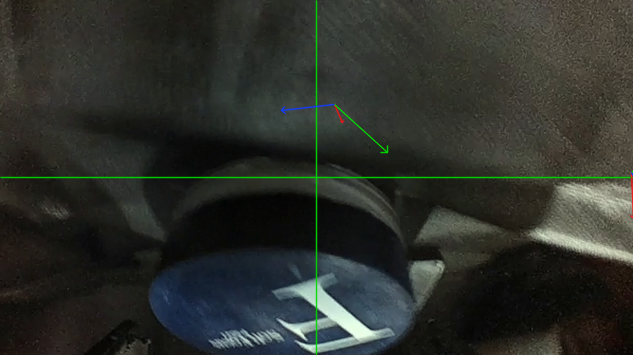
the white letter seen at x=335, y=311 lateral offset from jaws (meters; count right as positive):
0.012
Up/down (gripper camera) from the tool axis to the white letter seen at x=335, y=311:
up
